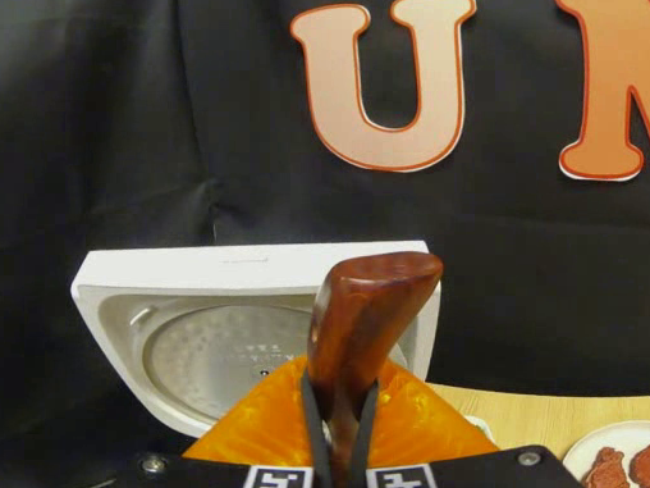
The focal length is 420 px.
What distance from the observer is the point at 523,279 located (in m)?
0.595

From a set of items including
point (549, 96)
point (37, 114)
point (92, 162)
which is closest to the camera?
point (549, 96)

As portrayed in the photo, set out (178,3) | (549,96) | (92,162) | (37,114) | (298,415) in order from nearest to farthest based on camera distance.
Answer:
(298,415) < (549,96) < (37,114) < (92,162) < (178,3)

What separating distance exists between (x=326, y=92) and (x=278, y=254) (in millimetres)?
516

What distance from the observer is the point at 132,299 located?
0.757 feet

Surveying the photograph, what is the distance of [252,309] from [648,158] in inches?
21.52

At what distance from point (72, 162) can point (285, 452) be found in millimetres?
706

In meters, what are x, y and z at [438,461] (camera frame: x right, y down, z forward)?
(0.023, 0.054, 0.073)

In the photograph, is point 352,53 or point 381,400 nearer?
point 381,400

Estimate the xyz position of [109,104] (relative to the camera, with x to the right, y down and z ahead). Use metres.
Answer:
(-0.410, -0.277, 0.648)

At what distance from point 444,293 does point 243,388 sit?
465 mm

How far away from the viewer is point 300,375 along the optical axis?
12.1cm

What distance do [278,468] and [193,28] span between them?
0.921 metres

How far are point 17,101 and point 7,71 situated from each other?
0.206ft

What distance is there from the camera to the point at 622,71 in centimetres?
39.2

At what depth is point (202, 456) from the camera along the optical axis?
0.263ft

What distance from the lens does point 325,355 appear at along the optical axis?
10.4cm

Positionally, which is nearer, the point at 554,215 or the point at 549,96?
the point at 549,96

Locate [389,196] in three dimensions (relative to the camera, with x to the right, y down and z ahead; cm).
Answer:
(10.8, -8.8, 67.2)

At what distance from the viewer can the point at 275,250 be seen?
9.45 inches

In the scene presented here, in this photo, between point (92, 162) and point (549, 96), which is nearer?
point (549, 96)

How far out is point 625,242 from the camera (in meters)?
0.488

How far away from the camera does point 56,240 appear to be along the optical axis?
0.599 metres
